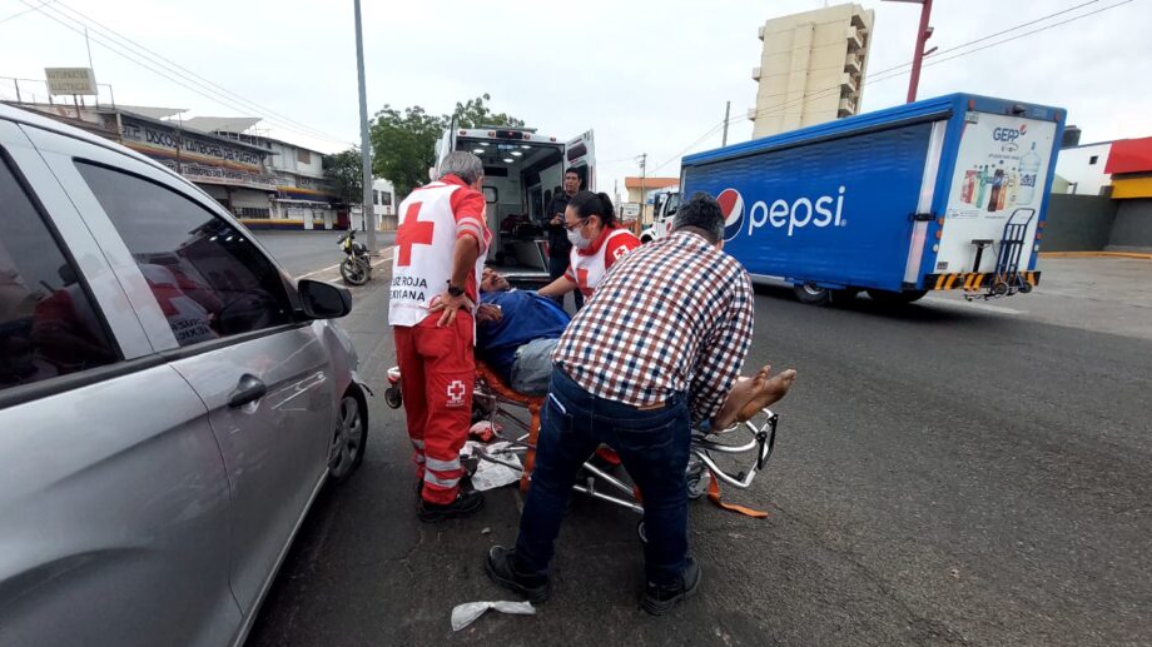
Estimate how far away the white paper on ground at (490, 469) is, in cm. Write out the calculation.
Edge pixels: (463, 449), (523, 449)
Physical span ≈ 35.3 cm
Apparent span = 523 - 463 = 60 px
Focal length ≈ 560 px
Depth = focal length × physical span / apparent span = 560 × 35.3 / 60 = 329.5 cm
